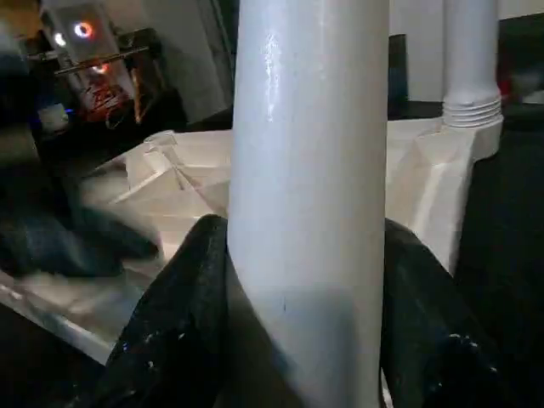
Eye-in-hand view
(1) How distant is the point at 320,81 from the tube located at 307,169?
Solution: 1.9 centimeters.
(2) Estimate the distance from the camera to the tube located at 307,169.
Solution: 7.1 centimeters.
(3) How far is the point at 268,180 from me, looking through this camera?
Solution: 7.4 centimeters.
